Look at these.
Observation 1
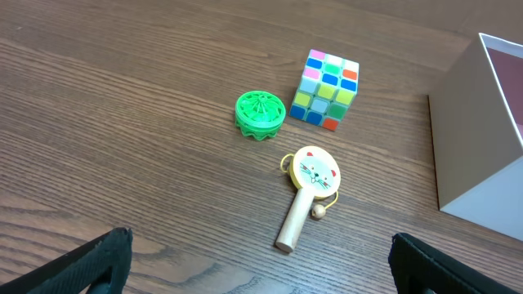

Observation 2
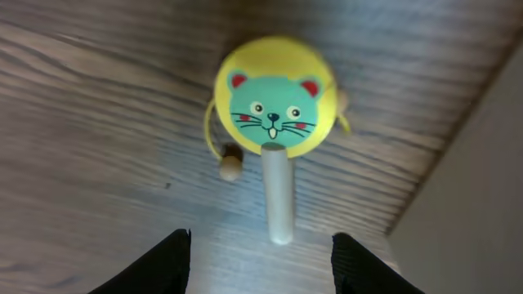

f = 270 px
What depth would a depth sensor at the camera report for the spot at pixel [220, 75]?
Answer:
Close to 104mm.
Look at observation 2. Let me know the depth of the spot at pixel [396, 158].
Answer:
Estimated at 129mm.
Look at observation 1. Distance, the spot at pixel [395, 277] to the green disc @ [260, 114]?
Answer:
196mm or so.
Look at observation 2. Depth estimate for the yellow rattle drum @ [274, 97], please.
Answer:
About 101mm.
